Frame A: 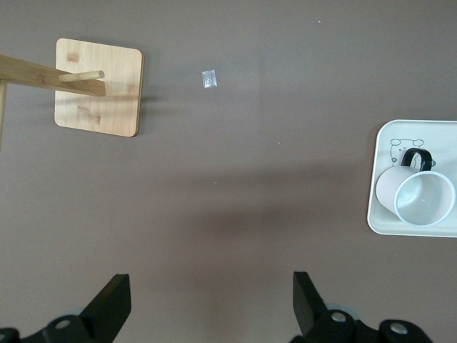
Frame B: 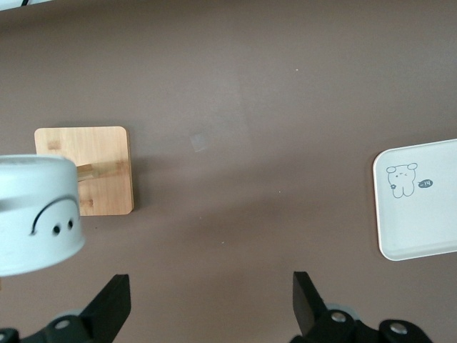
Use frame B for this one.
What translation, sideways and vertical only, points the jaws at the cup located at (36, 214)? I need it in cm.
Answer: 15.2 centimeters left; 2.3 centimeters up
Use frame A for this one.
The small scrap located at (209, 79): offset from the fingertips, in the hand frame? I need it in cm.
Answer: 2.9 centimeters left; 20.5 centimeters up; 36.2 centimeters forward
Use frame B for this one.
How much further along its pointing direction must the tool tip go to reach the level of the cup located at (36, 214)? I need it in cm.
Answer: Approx. 6.7 centimeters
